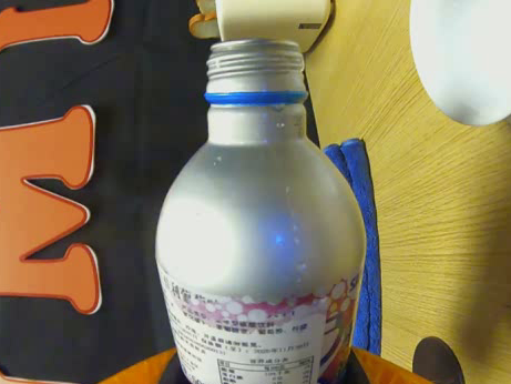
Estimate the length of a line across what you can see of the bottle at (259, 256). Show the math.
Physical size ≈ 5.7 cm
Edge pixels: (156, 256), (364, 256)
Size in pixels = 364 − 156 = 208 px
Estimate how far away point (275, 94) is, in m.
0.088
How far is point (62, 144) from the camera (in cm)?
51.0
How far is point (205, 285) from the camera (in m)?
0.087
